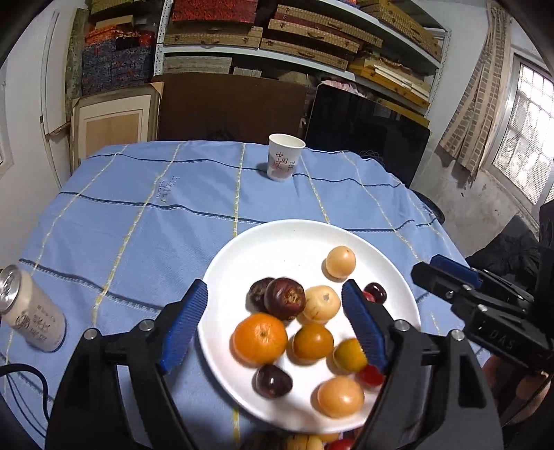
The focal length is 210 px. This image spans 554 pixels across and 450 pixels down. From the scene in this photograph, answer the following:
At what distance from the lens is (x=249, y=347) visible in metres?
0.149

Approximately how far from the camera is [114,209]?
27.4cm

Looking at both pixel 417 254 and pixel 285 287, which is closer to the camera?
pixel 285 287

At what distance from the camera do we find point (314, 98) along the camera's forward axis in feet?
3.290

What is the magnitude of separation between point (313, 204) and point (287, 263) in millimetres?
165

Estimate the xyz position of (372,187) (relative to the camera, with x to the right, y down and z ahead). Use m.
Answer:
(0.256, -0.107, 0.502)

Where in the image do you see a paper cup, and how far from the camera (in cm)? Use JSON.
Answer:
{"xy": [284, 161], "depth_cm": 39.1}

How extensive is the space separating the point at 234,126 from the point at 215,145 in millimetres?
720

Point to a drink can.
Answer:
(31, 309)

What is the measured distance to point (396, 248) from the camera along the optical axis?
1.129 feet

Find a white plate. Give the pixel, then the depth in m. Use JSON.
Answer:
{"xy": [277, 238], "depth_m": 0.271}

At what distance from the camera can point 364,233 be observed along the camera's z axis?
0.359 metres

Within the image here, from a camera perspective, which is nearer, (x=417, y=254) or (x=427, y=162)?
(x=417, y=254)

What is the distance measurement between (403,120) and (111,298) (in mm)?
1644

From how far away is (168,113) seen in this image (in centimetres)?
95.7

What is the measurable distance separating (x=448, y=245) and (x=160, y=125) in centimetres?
135.9

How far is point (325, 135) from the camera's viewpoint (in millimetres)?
1149

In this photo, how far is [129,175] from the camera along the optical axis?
0.343m

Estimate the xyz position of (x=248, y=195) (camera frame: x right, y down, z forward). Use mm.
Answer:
(-45, -59, 371)

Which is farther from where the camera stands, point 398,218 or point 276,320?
point 398,218
